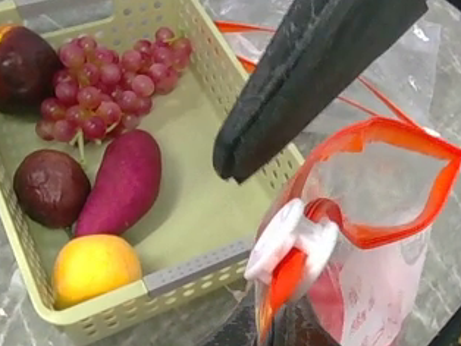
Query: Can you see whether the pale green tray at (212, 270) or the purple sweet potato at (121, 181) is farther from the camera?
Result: the purple sweet potato
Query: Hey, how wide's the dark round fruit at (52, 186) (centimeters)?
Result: about 5.7 cm
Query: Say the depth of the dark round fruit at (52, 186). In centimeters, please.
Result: about 43.4 cm
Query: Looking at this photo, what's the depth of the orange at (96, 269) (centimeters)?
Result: about 39.4 cm
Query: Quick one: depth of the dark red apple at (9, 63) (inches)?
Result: about 17.6 in
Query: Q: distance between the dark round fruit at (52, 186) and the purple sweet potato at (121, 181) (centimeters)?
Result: about 5.0 cm
